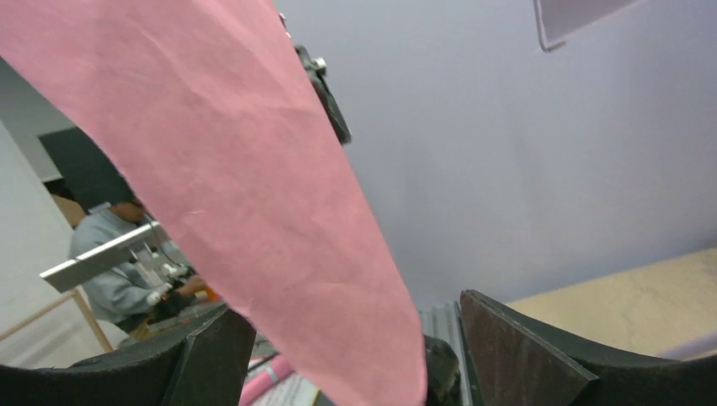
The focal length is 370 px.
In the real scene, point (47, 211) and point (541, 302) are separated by 250.3 cm, point to point.
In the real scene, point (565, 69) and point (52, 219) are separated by 253.9 cm, point to point.
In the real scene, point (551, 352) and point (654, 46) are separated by 72.1 cm, point to point.
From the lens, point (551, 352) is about 7.7 cm away.
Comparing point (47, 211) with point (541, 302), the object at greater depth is point (47, 211).
